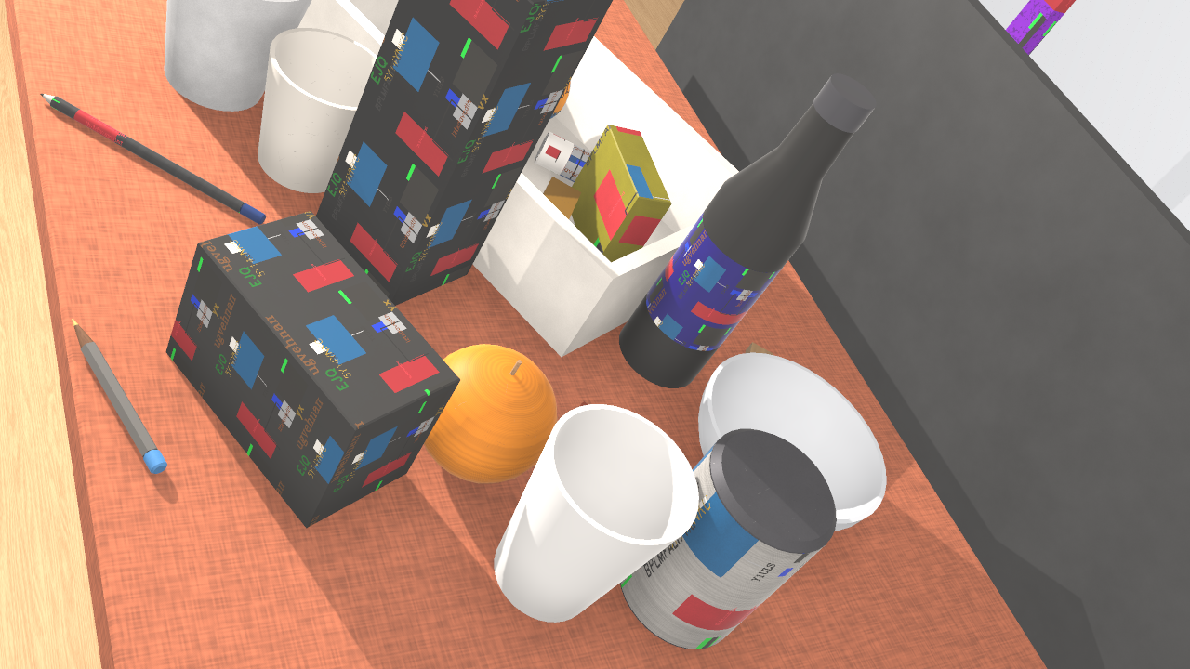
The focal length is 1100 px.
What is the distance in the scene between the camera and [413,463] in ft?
1.962

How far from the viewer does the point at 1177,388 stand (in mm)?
825

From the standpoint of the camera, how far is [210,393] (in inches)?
21.96

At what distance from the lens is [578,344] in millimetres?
714

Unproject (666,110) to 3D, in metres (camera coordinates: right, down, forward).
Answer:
(0.054, -0.170, 0.827)

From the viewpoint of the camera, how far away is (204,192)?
2.162 feet

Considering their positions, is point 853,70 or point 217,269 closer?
point 217,269

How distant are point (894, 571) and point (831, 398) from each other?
0.393 feet

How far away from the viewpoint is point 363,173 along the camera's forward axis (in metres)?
0.637

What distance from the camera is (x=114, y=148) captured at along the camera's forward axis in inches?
25.74

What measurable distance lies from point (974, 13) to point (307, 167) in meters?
0.616

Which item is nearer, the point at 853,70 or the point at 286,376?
the point at 286,376

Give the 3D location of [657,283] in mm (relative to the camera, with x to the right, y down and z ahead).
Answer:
(41, -33, 709)

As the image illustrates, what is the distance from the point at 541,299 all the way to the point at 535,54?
0.184 metres

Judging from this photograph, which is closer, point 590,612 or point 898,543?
point 590,612

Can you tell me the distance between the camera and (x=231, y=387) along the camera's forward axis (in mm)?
543

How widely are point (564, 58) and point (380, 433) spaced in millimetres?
226
